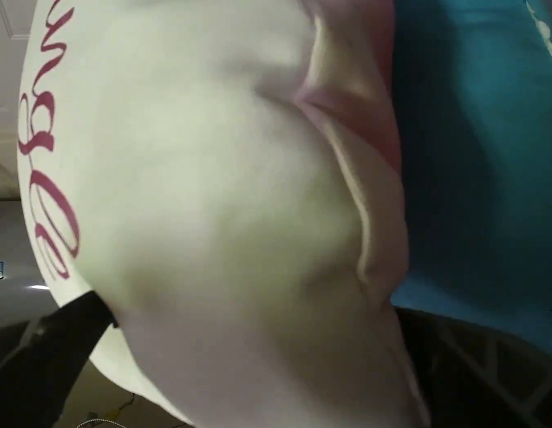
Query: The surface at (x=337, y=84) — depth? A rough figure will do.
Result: 90 mm
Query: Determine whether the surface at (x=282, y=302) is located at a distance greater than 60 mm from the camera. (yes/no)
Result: Yes
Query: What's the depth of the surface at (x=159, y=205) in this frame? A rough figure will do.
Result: 88 mm
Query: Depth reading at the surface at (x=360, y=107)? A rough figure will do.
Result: 94 mm
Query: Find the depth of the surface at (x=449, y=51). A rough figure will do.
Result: 133 mm
